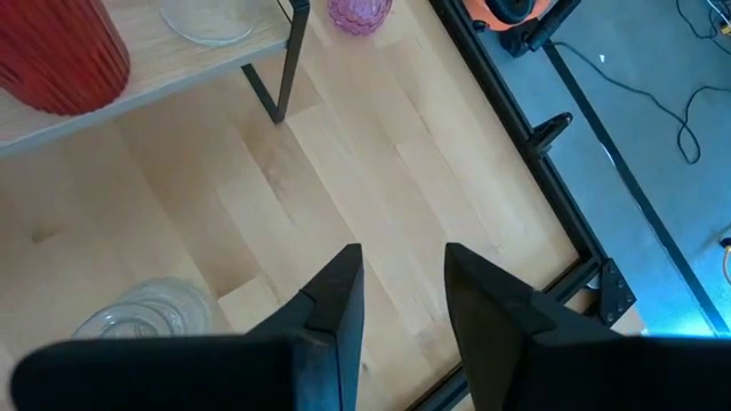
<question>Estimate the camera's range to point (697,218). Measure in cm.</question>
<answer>177.1 cm</answer>
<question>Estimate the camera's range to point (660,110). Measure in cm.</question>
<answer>183.4 cm</answer>
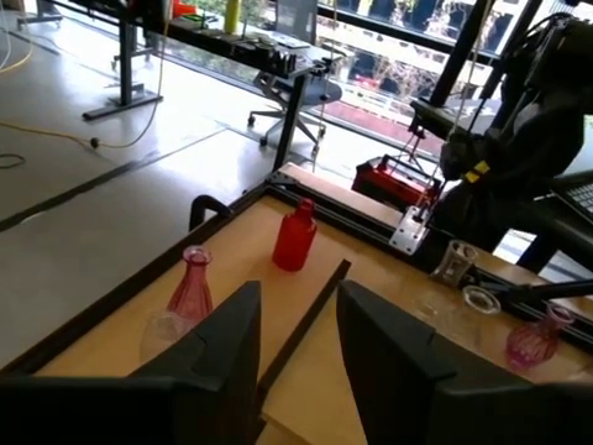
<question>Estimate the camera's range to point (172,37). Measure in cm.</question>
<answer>212.9 cm</answer>
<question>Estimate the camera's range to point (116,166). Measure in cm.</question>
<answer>230.1 cm</answer>
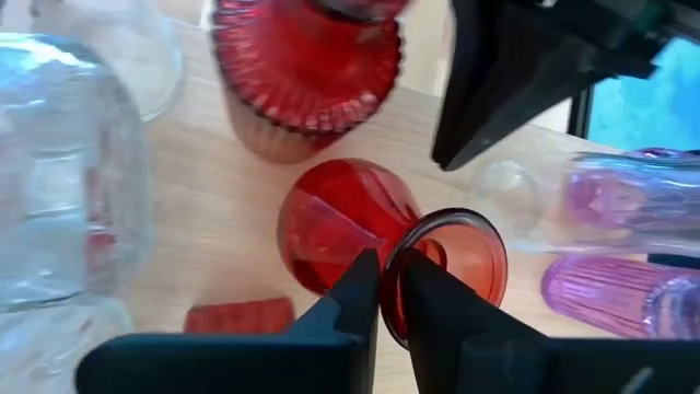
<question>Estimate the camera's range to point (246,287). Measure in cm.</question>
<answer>17.9 cm</answer>
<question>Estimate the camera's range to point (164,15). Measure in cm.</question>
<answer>16.1 cm</answer>
